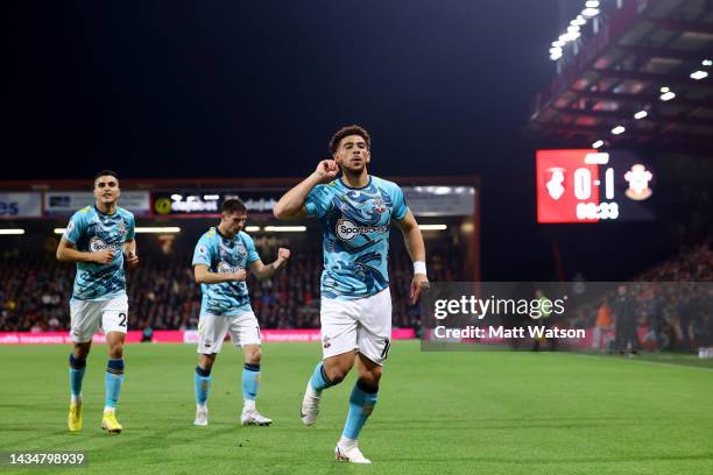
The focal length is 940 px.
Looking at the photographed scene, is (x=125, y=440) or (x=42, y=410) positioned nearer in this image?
(x=125, y=440)

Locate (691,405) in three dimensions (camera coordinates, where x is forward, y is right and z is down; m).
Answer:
(12.43, 4.43, 2.23)

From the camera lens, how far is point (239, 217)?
10.7 meters

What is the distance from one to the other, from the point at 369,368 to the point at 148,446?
2397mm

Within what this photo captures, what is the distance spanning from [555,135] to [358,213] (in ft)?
125

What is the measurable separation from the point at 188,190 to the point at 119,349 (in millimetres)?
35198

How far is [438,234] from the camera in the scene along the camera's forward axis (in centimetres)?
5162

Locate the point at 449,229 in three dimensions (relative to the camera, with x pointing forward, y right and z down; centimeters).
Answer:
(5112, 504, -41)

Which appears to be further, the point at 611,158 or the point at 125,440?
the point at 611,158

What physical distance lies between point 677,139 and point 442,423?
108 ft

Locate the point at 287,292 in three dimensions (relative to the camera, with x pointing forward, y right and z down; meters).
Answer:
(49.16, -3.63, 2.90)

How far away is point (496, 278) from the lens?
54375 mm

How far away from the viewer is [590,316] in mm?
28391

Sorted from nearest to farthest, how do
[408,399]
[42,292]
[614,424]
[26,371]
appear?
[614,424] → [408,399] → [26,371] → [42,292]

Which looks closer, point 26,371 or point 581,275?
point 26,371

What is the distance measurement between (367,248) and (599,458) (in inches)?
103

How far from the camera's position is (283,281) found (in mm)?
50344

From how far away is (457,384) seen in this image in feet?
53.9

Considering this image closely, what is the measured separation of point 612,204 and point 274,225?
18944 millimetres

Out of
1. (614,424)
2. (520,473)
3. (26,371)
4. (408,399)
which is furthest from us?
(26,371)

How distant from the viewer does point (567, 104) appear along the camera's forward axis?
38.0 meters

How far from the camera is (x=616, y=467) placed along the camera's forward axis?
7.31 m

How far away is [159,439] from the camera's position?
9023 millimetres
